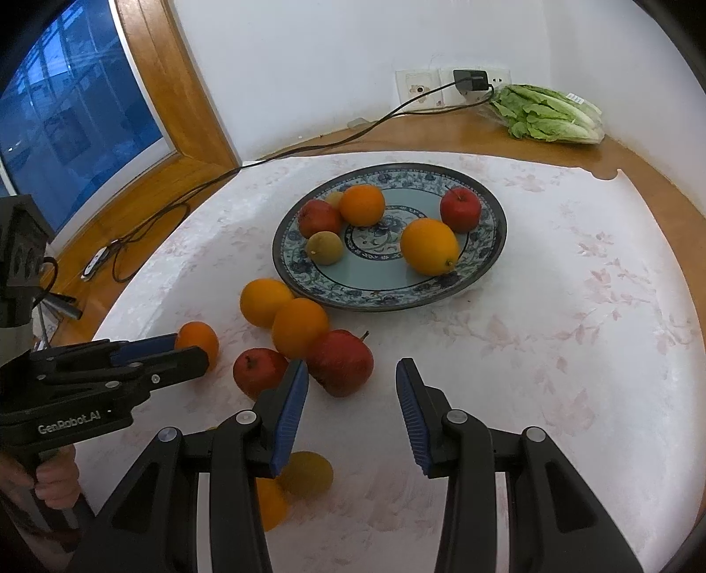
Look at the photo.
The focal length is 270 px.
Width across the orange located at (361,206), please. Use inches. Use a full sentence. Width-wise, the orange located at (361,206) comes in at 1.3 in.
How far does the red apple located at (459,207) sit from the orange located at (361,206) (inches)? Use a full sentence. A string stretched from the orange located at (361,206) to the red apple located at (459,207) would measure 2.7 in.
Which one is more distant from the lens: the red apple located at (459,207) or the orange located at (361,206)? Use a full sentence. Given the red apple located at (459,207) and the orange located at (361,206), the farther one from the lens is the orange.
